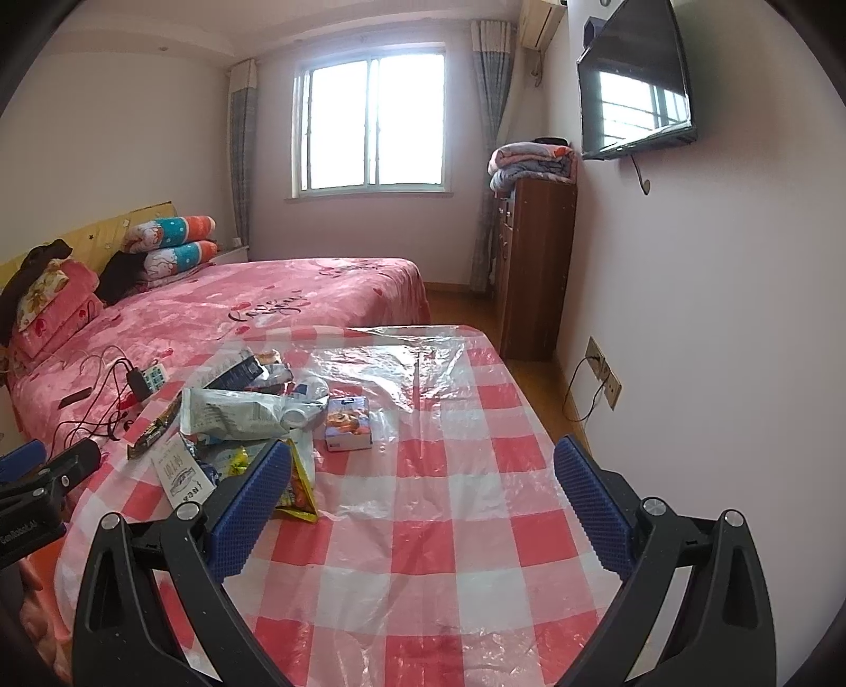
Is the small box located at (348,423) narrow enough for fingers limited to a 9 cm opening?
yes

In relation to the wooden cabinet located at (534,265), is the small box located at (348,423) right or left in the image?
left

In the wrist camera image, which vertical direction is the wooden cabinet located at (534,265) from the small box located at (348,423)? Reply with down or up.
up

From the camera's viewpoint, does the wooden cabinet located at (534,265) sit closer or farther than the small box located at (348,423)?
farther

